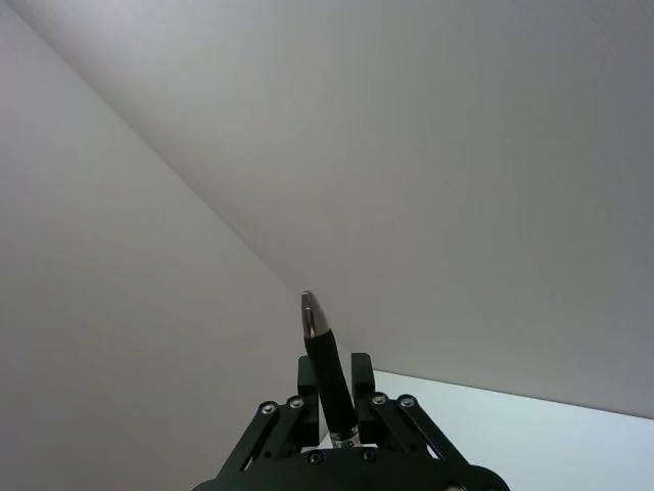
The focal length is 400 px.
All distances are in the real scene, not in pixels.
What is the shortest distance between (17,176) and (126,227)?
0.554 feet

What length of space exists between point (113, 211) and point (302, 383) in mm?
642

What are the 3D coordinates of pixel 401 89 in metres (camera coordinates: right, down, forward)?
(0.059, -0.121, 0.311)

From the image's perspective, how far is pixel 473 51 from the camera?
0.256 metres

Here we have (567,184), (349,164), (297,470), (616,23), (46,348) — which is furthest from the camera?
(46,348)

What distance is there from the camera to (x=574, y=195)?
28.7cm

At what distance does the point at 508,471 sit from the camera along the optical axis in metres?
0.485

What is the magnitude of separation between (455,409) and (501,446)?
101mm

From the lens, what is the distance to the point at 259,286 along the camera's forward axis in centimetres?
78.7

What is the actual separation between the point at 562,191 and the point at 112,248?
650 millimetres

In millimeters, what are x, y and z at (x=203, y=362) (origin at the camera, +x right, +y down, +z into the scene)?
(-218, 209, 718)

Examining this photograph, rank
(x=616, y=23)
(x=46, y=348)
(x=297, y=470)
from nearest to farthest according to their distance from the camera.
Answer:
(x=297, y=470) → (x=616, y=23) → (x=46, y=348)

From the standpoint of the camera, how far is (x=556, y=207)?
303 millimetres

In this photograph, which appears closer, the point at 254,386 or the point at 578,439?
the point at 578,439

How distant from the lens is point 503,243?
1.188ft

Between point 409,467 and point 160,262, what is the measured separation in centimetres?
67.8

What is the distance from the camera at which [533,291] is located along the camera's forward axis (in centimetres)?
38.3

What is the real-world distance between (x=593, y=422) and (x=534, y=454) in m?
0.076

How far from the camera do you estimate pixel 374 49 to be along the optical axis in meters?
0.300

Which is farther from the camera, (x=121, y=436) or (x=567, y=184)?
(x=121, y=436)

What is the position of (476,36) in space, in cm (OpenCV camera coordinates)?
(9.4, -13.0, 24.8)

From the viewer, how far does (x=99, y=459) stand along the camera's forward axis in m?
0.619
